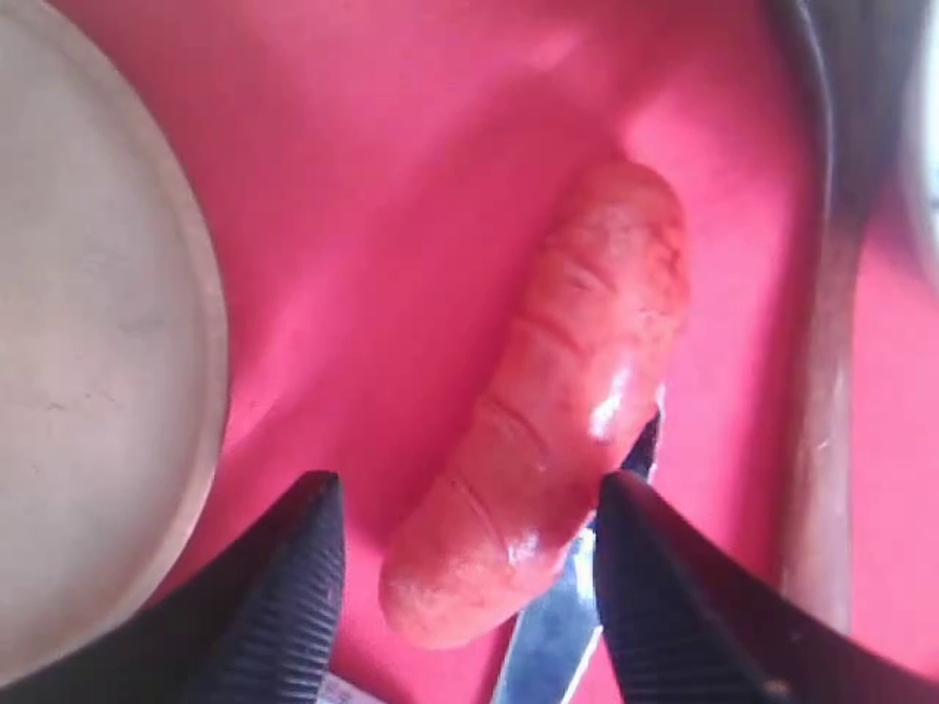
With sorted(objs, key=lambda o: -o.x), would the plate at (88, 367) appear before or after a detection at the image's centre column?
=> after
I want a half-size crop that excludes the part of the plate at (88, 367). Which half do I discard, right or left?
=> left
